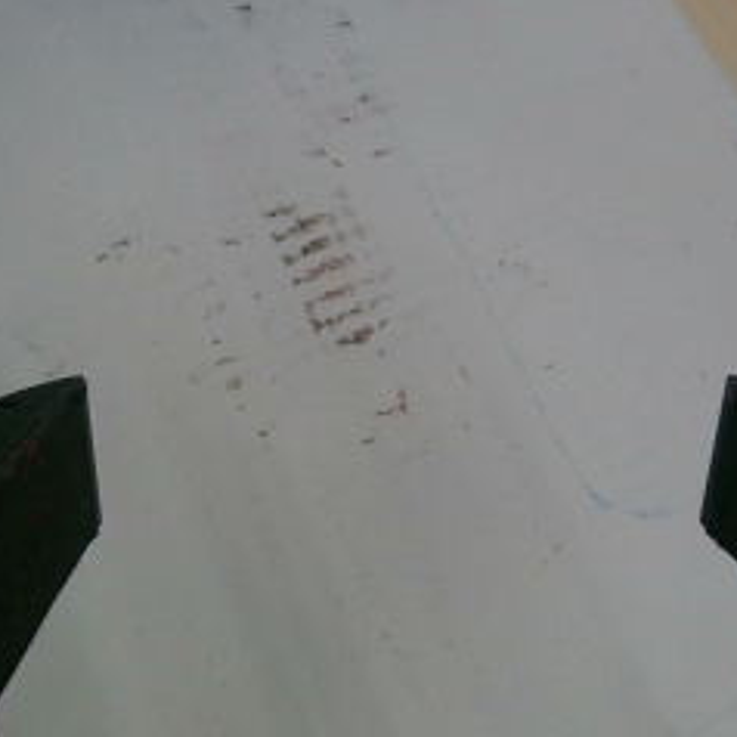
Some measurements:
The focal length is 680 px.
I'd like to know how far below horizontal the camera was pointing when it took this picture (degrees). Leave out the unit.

67

